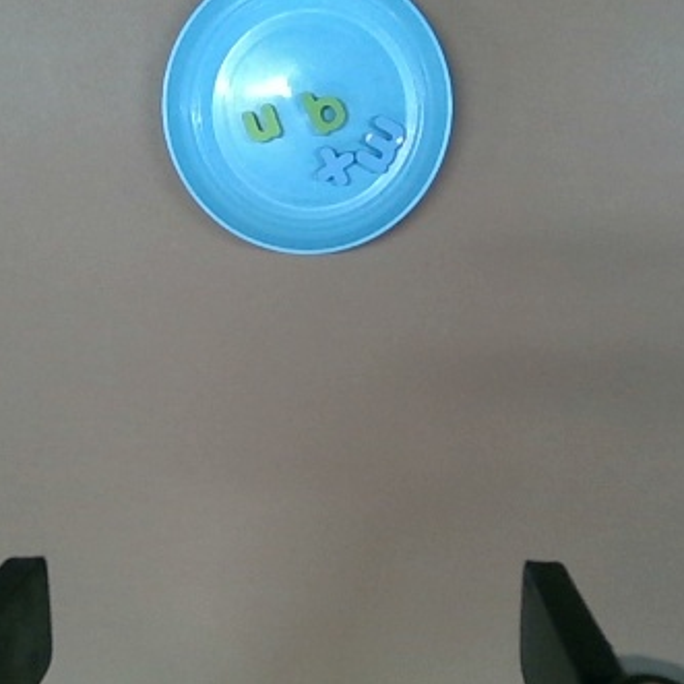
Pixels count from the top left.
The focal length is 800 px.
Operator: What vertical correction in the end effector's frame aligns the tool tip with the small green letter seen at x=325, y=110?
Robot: Up 163 mm.
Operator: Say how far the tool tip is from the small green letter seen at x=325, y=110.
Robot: Roughly 447 mm.
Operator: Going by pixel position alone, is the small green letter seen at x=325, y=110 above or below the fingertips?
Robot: Above.
